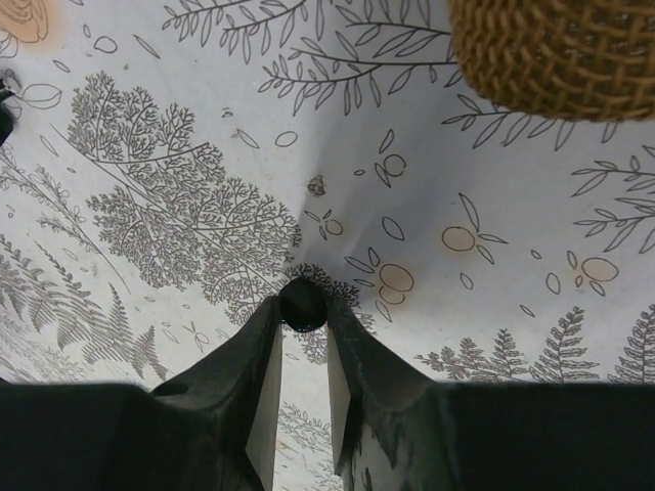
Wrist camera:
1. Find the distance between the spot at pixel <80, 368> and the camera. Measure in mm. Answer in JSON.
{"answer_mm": 280}
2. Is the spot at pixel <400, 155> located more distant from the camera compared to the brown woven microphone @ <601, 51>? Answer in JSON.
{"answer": true}
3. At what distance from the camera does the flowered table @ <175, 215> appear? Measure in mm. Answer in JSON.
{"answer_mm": 156}
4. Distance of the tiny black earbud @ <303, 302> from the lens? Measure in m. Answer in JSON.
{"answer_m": 0.147}
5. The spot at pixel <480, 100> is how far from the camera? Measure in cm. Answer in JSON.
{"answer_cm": 9.7}
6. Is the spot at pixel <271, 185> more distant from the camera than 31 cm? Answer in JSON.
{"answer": false}
